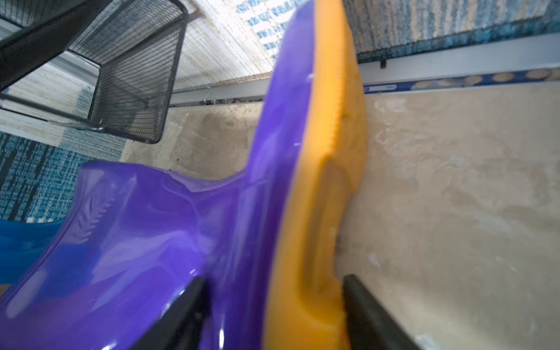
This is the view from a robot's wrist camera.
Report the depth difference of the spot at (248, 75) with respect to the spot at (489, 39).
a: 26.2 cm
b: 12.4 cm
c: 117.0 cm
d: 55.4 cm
b
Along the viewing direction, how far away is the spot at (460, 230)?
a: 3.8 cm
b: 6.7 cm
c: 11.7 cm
c
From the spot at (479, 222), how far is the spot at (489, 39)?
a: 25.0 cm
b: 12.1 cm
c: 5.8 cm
b
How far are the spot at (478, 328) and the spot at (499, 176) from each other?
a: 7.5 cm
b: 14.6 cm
a
